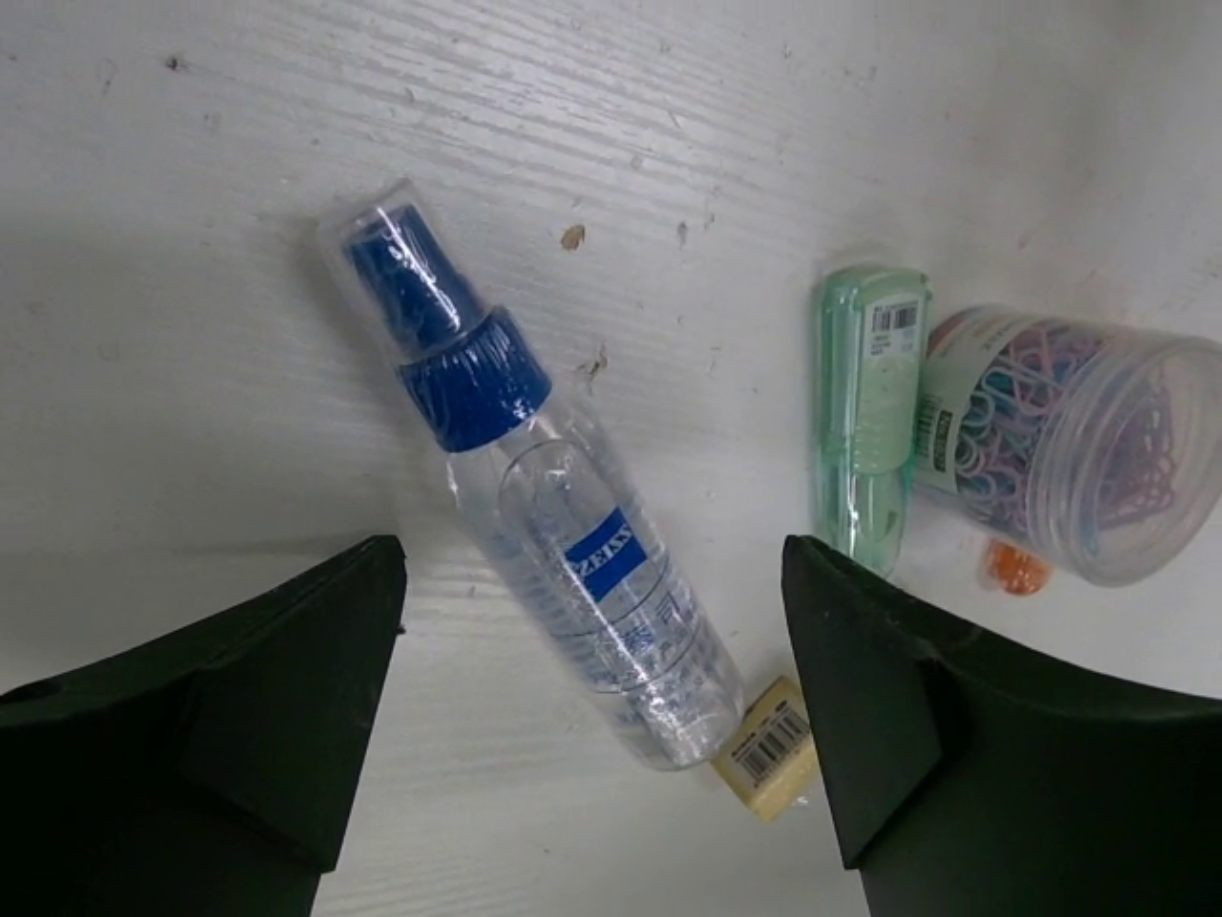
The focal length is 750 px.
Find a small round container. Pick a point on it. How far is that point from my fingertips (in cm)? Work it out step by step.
Where the fingertips would meet: pixel (587, 550), depth ≈ 14.9 cm
Small round container: pixel (1066, 430), depth ≈ 16.1 cm
Ahead = object depth - fingertip depth = 16.1 - 14.9 = 1.2 cm
Right of the fingertips ≈ 10.4 cm
Down from the fingertips ≈ -2.5 cm
Straight-line distance = sqrt(ahead^2 + right^2 + down^2) = sqrt(1.2^2 + 10.4^2 + (-2.5)^2) = 10.8 cm
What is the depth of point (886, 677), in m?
0.09
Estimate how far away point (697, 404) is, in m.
0.17
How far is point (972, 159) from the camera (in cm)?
18.3
